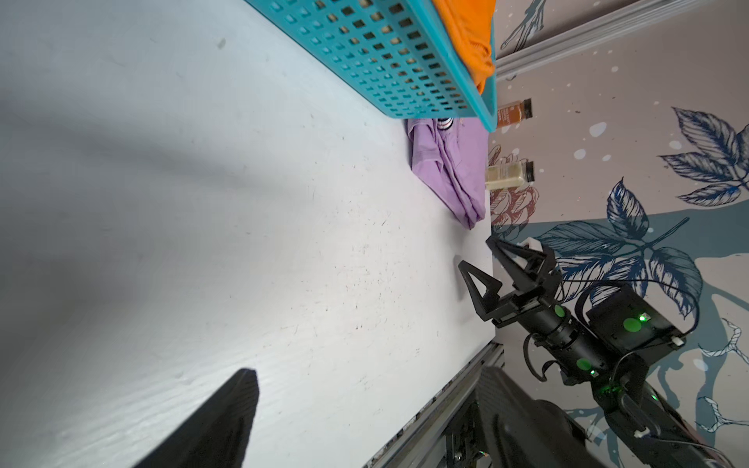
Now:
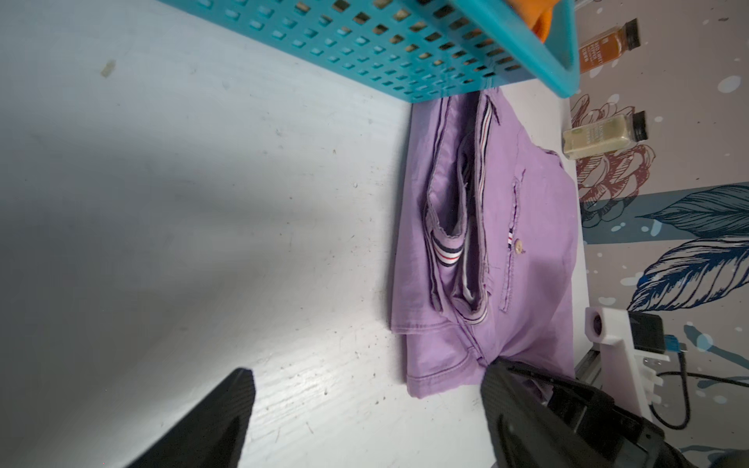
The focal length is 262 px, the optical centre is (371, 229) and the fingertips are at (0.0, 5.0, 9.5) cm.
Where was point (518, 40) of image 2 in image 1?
[469, 89]
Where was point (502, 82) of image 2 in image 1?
[455, 115]
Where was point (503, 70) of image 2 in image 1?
[456, 107]
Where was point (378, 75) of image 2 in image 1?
[378, 92]
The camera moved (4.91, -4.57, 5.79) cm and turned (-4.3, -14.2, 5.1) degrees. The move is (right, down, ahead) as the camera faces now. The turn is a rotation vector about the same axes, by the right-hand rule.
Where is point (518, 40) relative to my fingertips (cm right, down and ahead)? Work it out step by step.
Match in image 1: (469, 89)
Lens distortion: small, but non-square pixels can throw off triangulation
Estimated depth ≈ 10.4 cm
Right of the camera ≈ 5.9 cm
Down from the camera ≈ -7.0 cm
From the fingertips = (right, down, depth) - fingertips = (5.9, -7.0, 10.4) - (0.0, 5.0, 9.5) = (5.9, -12.0, 0.9) cm
Would closing now pinch that exact spot? no
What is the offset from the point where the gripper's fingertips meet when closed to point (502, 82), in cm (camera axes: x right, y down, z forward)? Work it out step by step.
Match in image 1: (455, 115)
Lens distortion: small
Without the rotation = (455, 115) rotated by (4.3, 14.2, -5.1) degrees = (526, 64)
Shift in x = 526 - 502 = 24 px
Pixels from centre = 526 - 371 = 155 px
Depth = (focal length * move right - pixels from centre * move ahead) / shift = (262 * 4.91 - 155 * 5.79) / 24 = (1286.42 - 897.45) / 24 = 388.97 / 24 = 16.2 cm
Right of the camera ≈ 8.1 cm
Down from the camera ≈ -8.6 cm
From the fingertips = (right, down, depth) - fingertips = (8.1, -8.6, 16.2) - (0.0, 5.0, 9.5) = (8.1, -13.6, 6.7) cm
Would closing now pinch that exact spot? no
